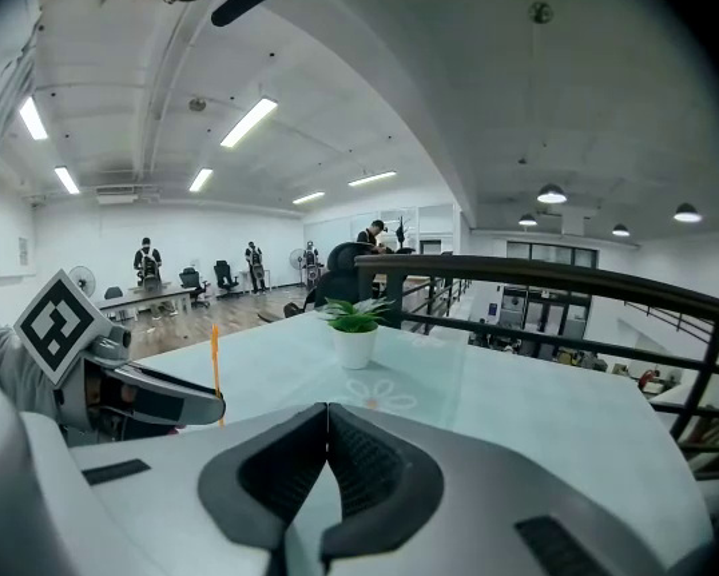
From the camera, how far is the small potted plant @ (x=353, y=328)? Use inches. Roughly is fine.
17 in

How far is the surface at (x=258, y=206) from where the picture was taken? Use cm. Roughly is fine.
535 cm

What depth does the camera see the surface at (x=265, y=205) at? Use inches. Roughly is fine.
215 in

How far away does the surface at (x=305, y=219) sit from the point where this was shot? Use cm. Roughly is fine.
617 cm

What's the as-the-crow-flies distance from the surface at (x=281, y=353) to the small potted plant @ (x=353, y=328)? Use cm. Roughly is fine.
22 cm

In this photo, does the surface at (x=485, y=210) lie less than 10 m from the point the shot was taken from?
yes

